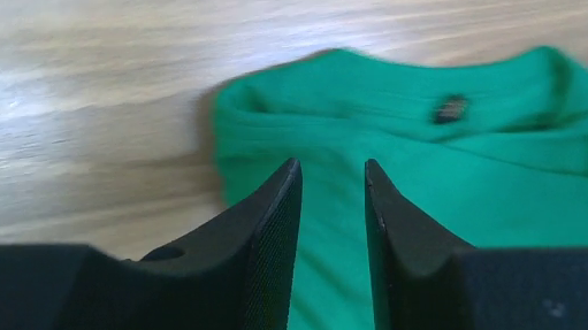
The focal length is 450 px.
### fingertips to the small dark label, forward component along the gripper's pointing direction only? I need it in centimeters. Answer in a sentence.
Along where the gripper points, the separation between its tips and the small dark label is 6.6 centimetres.

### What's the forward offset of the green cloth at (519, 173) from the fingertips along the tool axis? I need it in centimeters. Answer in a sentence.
The approach depth from the fingertips to the green cloth is about 5.5 centimetres.

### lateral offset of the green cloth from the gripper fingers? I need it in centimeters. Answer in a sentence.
To be in line with the green cloth, the fingertips should slide 10.2 centimetres to the right.

